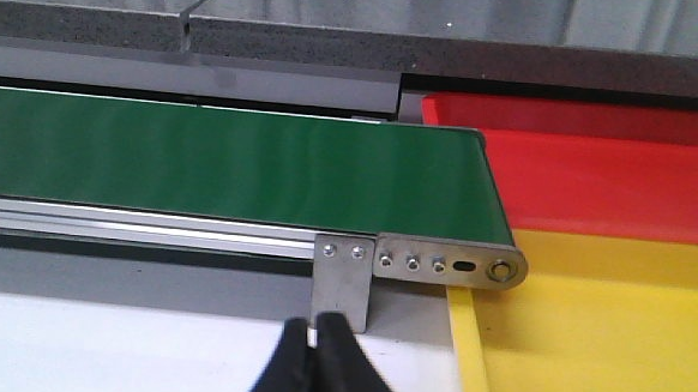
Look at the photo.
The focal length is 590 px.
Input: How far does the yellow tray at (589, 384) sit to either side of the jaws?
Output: right: 148 mm
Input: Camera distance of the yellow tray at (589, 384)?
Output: roughly 326 mm
